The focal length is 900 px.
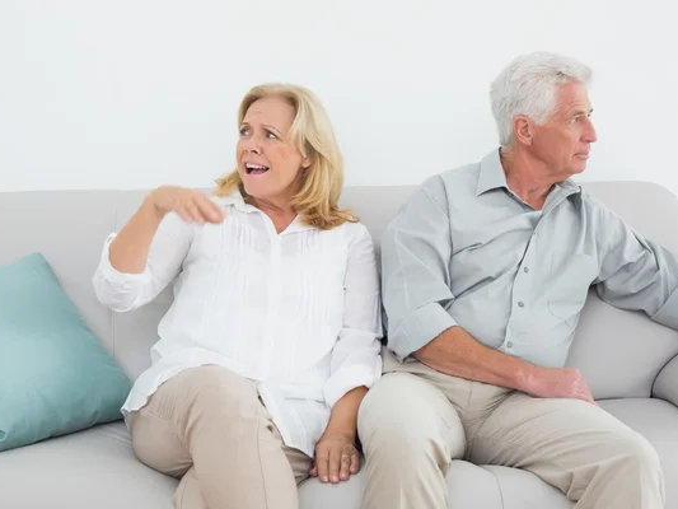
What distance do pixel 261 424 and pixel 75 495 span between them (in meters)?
0.36

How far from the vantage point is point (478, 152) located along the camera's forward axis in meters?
2.66

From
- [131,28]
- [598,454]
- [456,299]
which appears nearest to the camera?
[598,454]

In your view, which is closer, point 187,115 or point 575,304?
point 575,304

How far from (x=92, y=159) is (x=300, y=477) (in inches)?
49.2

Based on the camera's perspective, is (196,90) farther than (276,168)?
Yes

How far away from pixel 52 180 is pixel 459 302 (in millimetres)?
1261

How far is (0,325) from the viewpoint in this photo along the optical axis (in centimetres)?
198

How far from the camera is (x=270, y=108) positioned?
7.16 feet

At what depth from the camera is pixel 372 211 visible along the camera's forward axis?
2.36 meters

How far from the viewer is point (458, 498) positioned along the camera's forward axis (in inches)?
66.8

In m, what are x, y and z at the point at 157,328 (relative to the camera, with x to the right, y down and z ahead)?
(-0.45, 0.19, 2.23)

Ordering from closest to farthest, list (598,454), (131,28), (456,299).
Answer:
(598,454)
(456,299)
(131,28)

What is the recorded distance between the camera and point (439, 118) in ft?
8.67

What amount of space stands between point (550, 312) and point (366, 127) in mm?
832

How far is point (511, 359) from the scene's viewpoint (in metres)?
2.01

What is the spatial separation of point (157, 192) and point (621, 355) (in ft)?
3.98

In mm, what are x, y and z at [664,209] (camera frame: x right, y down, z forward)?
(866, -120, 2398)

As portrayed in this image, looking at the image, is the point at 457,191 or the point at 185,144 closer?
the point at 457,191

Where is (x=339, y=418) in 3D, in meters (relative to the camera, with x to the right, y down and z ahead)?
(0.00, 0.35, 1.94)

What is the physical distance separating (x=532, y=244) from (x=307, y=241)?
0.54 m

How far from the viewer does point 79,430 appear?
2030 mm

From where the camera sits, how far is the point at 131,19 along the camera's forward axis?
8.41ft
